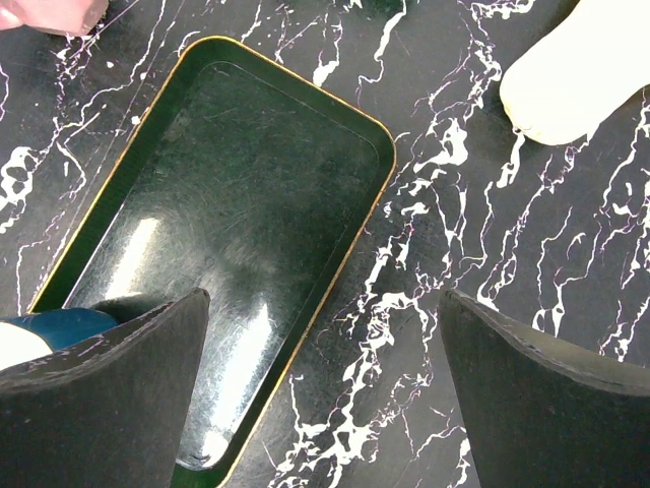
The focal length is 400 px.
Next, the distance between pixel (x=475, y=256) and pixel (x=597, y=223).
A) 0.183 meters
B) 0.117 meters
C) 0.074 meters
D) 0.288 meters
B
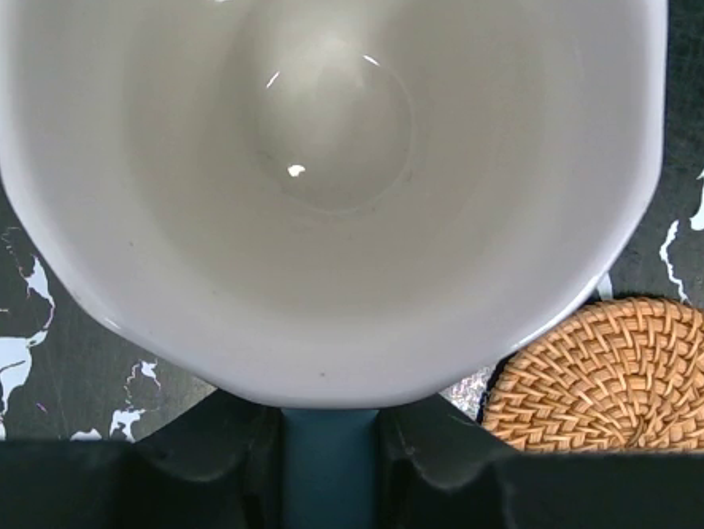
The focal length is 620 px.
Next, the distance between pixel (x=159, y=37) and pixel (x=159, y=253).
A) 0.016 meters
B) 0.033 meters
B
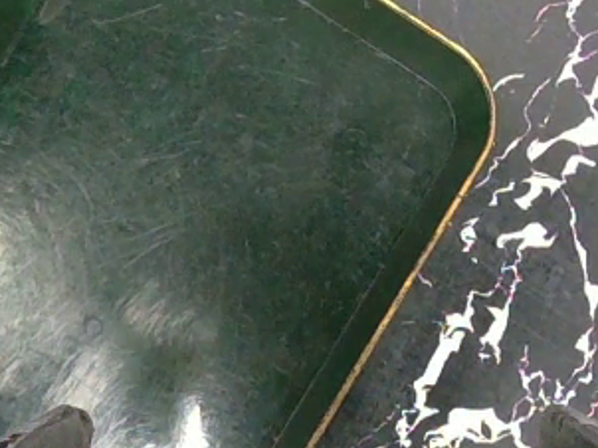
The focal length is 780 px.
Next, the distance between pixel (x=446, y=337) and pixel (x=517, y=46).
A) 0.120 meters
B) 0.202 meters
A
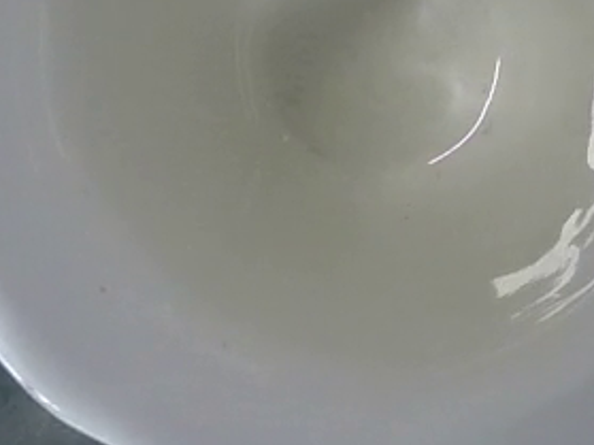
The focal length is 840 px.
Next, the distance between pixel (x=371, y=258) and pixel (x=290, y=286). Measure in m.
0.013 meters
